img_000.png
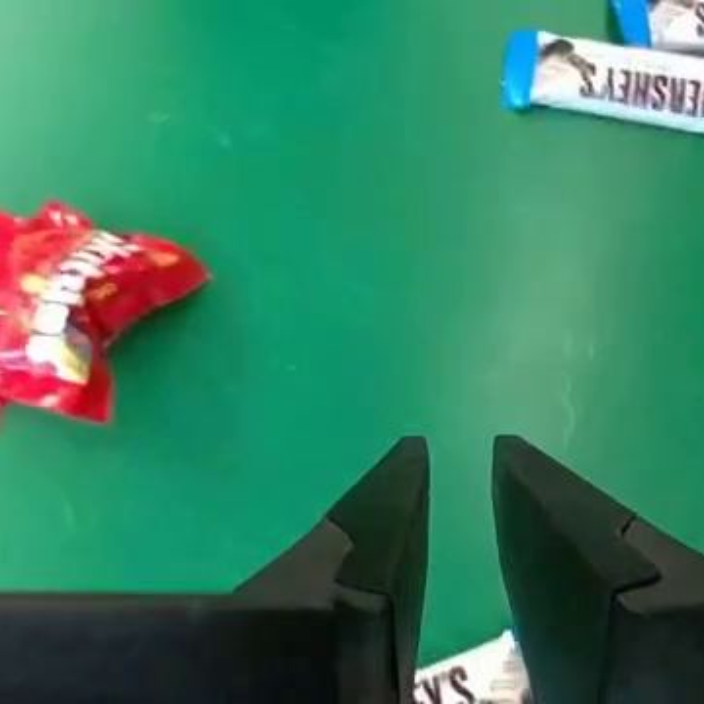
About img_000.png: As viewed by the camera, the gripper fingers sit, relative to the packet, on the left.
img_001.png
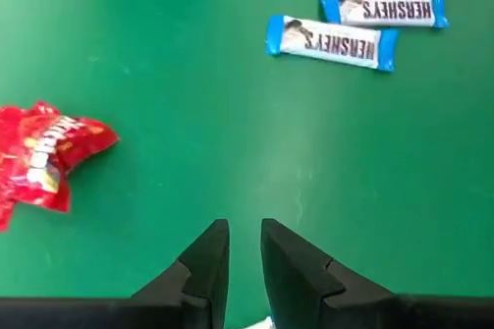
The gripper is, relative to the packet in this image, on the left.
